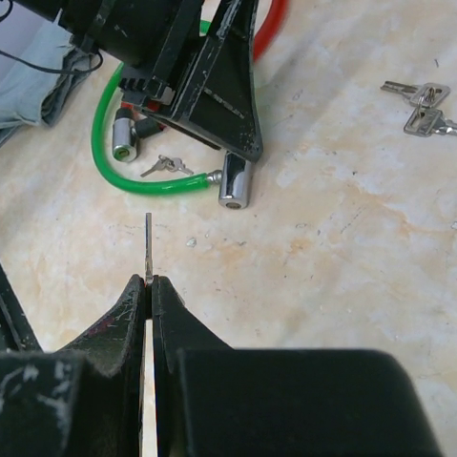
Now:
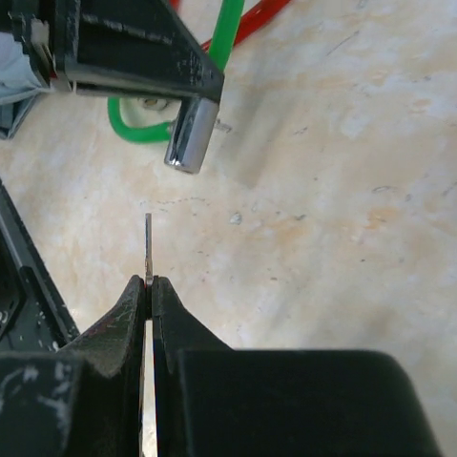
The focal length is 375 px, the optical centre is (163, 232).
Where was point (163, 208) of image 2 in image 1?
[130, 231]
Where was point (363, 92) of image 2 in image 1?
[293, 156]
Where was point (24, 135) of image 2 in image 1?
[0, 160]
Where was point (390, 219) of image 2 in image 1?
[306, 247]
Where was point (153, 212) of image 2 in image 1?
[120, 234]
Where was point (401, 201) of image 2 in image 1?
[313, 235]
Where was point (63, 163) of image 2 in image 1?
[38, 188]
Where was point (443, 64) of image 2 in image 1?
[344, 145]
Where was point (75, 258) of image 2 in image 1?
[40, 271]
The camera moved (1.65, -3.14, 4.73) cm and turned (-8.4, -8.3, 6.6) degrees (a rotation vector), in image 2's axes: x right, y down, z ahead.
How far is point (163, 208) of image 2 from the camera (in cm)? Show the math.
In image 1: (130, 231)
Lens distortion: small
Corrected for the turn = (130, 231) rotated by (8.4, 8.3, -6.6) degrees = (181, 176)
Disparity in y = 176 - 208 = -32 px
Pixels from centre = 176 - 232 = -56 px
Depth = (focal length × move down - pixels from centre × move ahead) / disparity = (375 × (-3.14) - (-56) × 4.73) / (-32) = (-1177.5 - (-264.88)) / (-32) = -912.62 / (-32) = 28.5 cm
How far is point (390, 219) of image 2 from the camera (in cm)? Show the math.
In image 1: (306, 247)
Lens distortion: small
Corrected for the turn = (306, 247) rotated by (8.4, 8.3, -6.6) degrees = (371, 170)
Disparity in y = 170 - 219 = -49 px
Pixels from centre = 170 - 232 = -62 px
Depth = (focal length × move down - pixels from centre × move ahead) / disparity = (375 × (-3.14) - (-62) × 4.73) / (-49) = (-1177.5 - (-293.26)) / (-49) = -884.24 / (-49) = 18.0 cm
